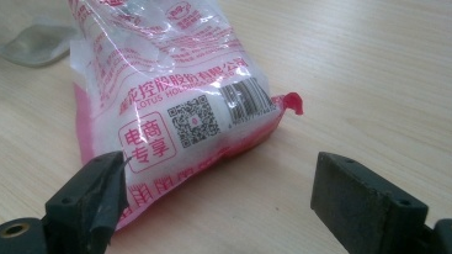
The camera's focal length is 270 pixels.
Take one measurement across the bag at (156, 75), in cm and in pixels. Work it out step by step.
True span ~ 11.5 cm
Endpoints: (77, 125), (232, 29)
Span in the image = sqrt((232 - 77)**2 + (125 - 29)**2) = 182 px
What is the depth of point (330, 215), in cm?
8.8
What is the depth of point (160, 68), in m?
0.146
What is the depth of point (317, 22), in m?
0.277
